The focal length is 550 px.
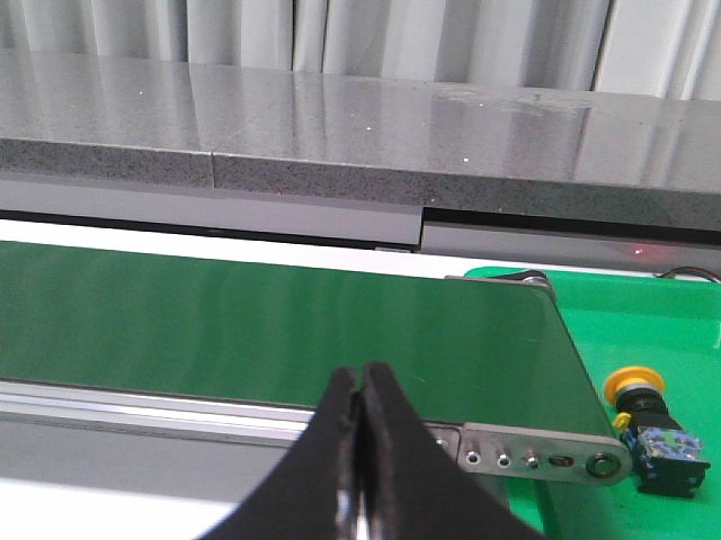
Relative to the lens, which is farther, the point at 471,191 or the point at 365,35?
the point at 365,35

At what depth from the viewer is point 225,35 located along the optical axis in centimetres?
113.9

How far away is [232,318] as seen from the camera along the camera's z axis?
0.344m

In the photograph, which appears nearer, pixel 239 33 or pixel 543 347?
pixel 543 347

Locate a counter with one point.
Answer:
[339,125]

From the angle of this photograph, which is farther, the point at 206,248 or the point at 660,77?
the point at 660,77

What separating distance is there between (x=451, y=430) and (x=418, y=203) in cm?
32.5

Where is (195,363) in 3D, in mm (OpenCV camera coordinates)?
(-87, 58, 302)

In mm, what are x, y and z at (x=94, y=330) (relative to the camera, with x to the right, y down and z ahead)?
(-153, 43, 325)

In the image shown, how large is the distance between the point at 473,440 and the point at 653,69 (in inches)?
39.64

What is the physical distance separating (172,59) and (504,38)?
0.661 meters

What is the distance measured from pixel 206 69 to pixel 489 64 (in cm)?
54.5

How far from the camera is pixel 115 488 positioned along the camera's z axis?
30.7cm

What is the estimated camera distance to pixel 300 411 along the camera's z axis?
10.85 inches

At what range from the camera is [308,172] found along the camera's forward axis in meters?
0.561

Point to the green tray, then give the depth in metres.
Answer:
(676,326), 0.487 metres

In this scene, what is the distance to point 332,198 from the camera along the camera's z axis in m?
0.582

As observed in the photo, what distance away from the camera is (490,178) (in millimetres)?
546

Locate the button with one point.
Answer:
(653, 428)

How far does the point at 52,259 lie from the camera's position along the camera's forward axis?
400 millimetres
